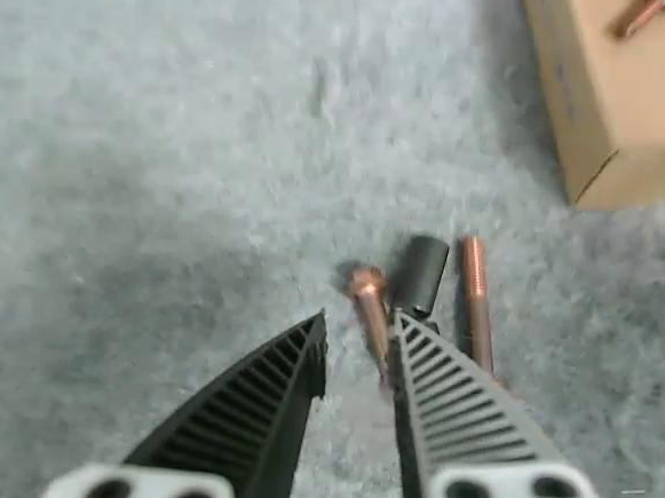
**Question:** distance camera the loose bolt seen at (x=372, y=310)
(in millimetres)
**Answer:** 222 millimetres

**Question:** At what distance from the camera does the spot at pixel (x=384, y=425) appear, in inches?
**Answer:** 8.4 inches

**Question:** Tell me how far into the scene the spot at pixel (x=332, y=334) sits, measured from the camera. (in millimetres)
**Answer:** 229 millimetres

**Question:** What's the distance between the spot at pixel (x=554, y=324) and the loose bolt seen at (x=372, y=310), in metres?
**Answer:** 0.078 metres

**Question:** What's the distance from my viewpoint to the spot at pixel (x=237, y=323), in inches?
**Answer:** 9.3 inches

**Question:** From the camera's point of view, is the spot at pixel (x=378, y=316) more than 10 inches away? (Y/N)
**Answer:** N

